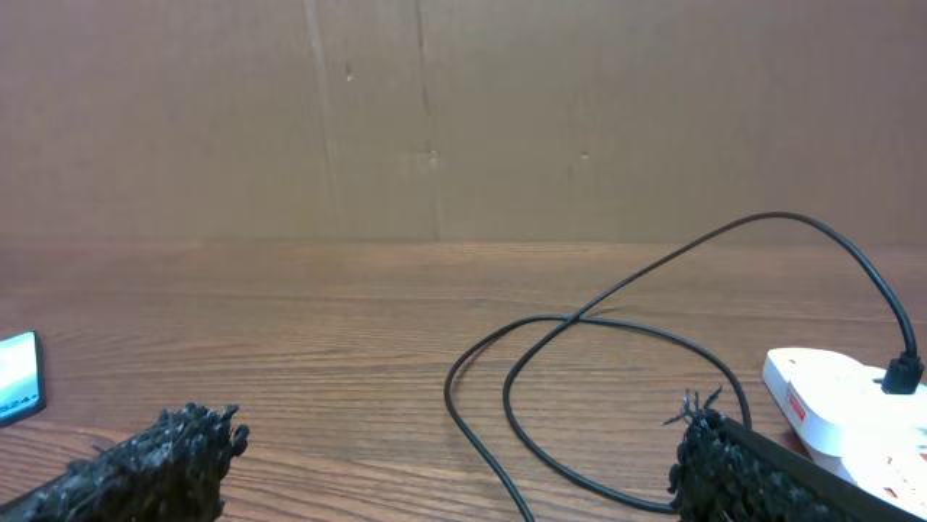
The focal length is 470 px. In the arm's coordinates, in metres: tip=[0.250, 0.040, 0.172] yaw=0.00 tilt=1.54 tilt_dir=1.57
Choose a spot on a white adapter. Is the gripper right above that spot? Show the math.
White adapter: at (858, 425)
Spot straight below the gripper: below the picture
Gap right in the picture ≈ 0.210 m
Gap up in the picture ≈ 0.123 m
Picture right, in the arm's axes = (cos(yaw), sin(yaw)) = (cos(0.00), sin(0.00)) = (1.000, 0.000)
Picture up, in the arm's axes = (-sin(yaw), cos(yaw)) = (0.000, 1.000)
Move = gap right × picture right + gap up × picture up = 0.210 × (1.000, 0.000) + 0.123 × (0.000, 1.000) = (0.210, 0.123) m
Target = tip + move = (0.250, 0.040) + (0.210, 0.123) = (0.460, 0.163) m
Distance to move = √(0.210² + 0.123²) = 0.243 m
Lined up (within 0.02 m)? 0.243 ≥ 0.02, so no
